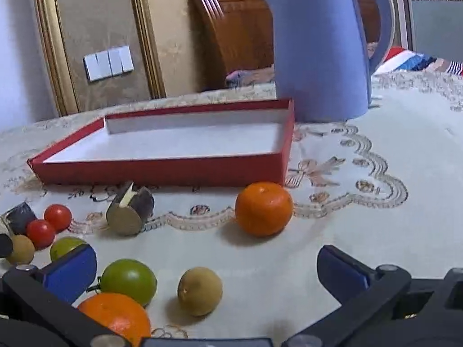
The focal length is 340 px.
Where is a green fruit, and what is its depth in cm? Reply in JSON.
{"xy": [128, 280], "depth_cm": 19.1}
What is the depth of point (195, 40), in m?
1.382
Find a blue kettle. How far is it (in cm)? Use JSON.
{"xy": [319, 42], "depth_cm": 43.6}
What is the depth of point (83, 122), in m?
0.716
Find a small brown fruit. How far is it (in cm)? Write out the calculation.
Pixel: (200, 290)
Opposite edges: (178, 283), (220, 301)
Apparent span = √((220 − 178)² + (301 − 283)²) = 46 px
Real span ≈ 2.6 cm
Distance = focal length × real span / apparent span = 340 × 2.6 / 46 = 19.2 cm
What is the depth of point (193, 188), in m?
0.344
